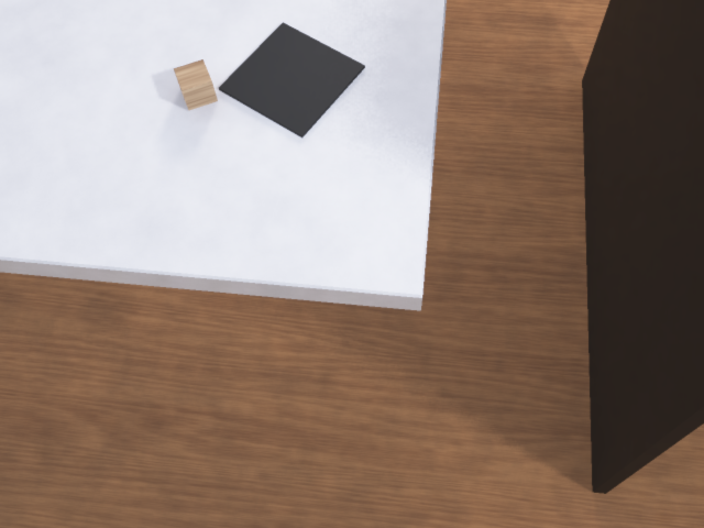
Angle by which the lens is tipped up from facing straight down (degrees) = 27
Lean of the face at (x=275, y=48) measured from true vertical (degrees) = 90
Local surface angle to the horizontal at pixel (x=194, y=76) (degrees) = 0
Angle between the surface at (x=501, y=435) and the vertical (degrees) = 90
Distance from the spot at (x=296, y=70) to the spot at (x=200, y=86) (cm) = 9
